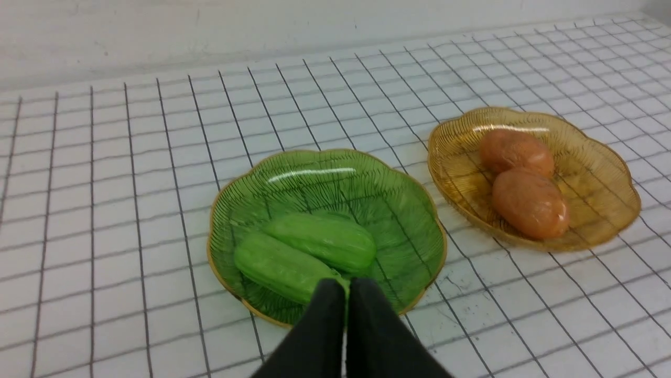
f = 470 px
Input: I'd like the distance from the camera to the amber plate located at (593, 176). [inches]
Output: 24.3
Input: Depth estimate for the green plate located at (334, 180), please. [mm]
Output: 576
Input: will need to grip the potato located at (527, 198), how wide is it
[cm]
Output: 6.5
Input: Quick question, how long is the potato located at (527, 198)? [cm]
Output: 9.3
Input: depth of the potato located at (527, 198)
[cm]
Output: 51.5
